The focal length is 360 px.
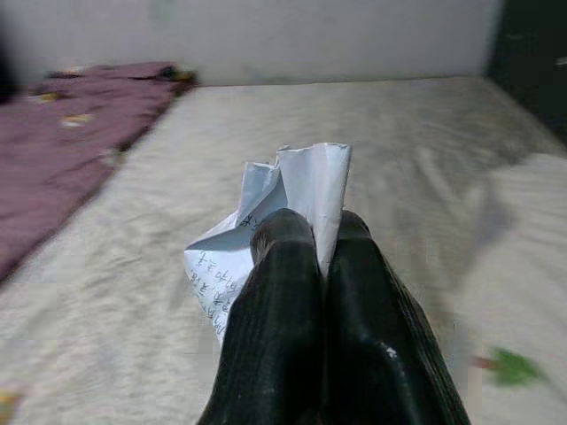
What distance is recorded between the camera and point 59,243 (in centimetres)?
71.7

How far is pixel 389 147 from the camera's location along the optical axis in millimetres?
914

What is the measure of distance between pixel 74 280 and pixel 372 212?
1.853 feet

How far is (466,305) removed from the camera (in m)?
0.426

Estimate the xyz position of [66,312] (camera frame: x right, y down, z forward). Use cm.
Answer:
(-35.1, 16.4, 57.7)

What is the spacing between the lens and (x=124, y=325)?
54.8 centimetres

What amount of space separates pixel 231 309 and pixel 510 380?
14.20 inches

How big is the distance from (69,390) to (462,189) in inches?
30.37

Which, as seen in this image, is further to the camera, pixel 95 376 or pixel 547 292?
pixel 95 376

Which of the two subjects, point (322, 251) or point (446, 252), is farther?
point (446, 252)

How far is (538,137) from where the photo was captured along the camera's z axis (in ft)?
2.944

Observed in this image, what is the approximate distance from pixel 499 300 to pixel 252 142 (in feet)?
2.412

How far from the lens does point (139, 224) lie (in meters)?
0.743

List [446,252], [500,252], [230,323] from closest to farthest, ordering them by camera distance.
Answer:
[230,323] → [500,252] → [446,252]

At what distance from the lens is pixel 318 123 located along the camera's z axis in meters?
1.050

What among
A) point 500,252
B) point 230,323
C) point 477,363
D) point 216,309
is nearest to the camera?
point 230,323

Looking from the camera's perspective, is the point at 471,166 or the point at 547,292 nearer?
the point at 547,292

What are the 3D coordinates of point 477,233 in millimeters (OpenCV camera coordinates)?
(294, 36, 549)

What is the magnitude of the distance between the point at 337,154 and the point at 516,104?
119.9cm

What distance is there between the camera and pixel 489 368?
0.342m

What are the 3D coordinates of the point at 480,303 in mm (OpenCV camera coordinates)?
(223, 106, 408)

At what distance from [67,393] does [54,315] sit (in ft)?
0.493

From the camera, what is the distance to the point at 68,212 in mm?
786
